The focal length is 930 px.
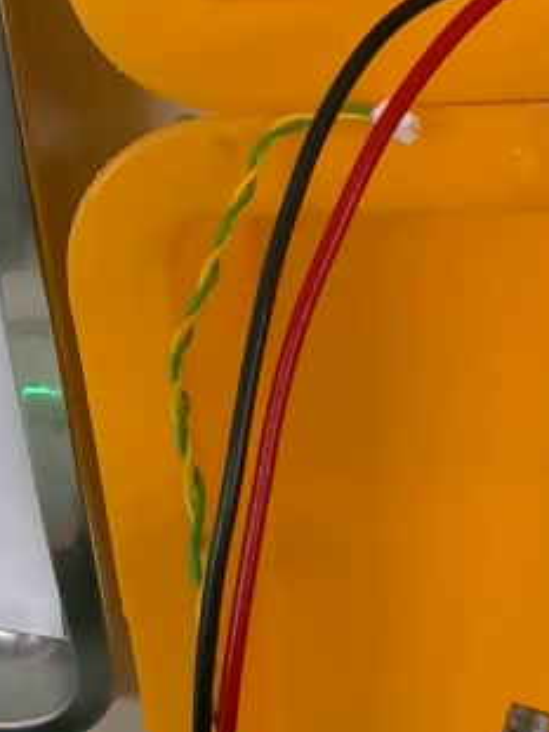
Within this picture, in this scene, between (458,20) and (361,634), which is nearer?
(458,20)

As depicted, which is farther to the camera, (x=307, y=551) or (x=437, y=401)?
(x=307, y=551)

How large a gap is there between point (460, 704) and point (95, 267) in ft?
0.58

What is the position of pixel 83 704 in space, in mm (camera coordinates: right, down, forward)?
(-50, 88, 239)

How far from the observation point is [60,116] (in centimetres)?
20.4

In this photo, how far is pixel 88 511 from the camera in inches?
8.46

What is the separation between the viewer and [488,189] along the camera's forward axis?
13.3 cm

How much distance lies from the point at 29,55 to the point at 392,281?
0.09m

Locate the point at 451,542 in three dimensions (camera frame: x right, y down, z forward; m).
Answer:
(0.044, 0.044, 0.237)

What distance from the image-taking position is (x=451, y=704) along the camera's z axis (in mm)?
261

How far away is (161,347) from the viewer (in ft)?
0.49

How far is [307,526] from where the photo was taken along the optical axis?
241 mm

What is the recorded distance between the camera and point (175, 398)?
15.4cm

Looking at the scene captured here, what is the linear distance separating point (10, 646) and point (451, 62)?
21.0 cm

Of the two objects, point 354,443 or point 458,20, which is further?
point 354,443

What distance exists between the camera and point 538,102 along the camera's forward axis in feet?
0.42

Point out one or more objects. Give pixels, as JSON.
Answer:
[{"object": "cable", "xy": [295, 328]}]

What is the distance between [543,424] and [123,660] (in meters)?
0.12
